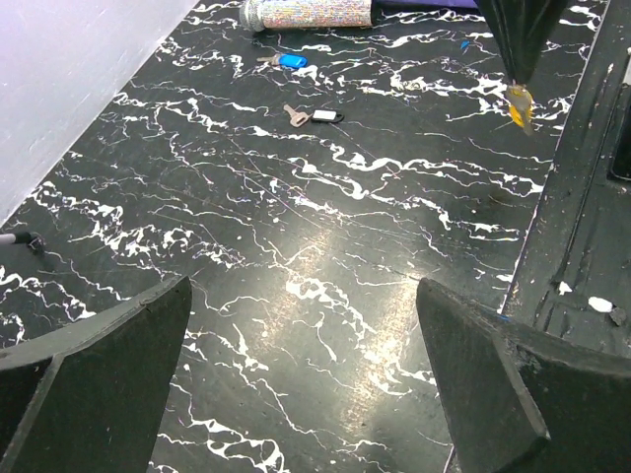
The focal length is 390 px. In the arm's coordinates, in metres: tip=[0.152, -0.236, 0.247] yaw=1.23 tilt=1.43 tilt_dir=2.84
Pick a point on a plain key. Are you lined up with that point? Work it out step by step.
Plain key: at (299, 118)
Spot straight below the gripper: (374, 392)
Error right in the picture ≈ -0.070 m
Error up in the picture ≈ 0.357 m
Picture right, in the arm's axes = (cos(yaw), sin(yaw)) = (cos(1.23), sin(1.23)) = (0.334, 0.942)
Picture up, in the arm's axes = (-sin(yaw), cos(yaw)) = (-0.942, 0.334)
Move = error right · picture right + error up · picture up = -0.070 · (0.334, 0.942) + 0.357 · (-0.942, 0.334) = (-0.360, 0.053) m
Target = tip + move = (0.152, -0.236) + (-0.360, 0.053) = (-0.208, -0.183) m
Length of the move = √((-0.360)² + 0.053²) = 0.364 m
Lined up (within 0.02 m)? 0.364 ≥ 0.02, so no
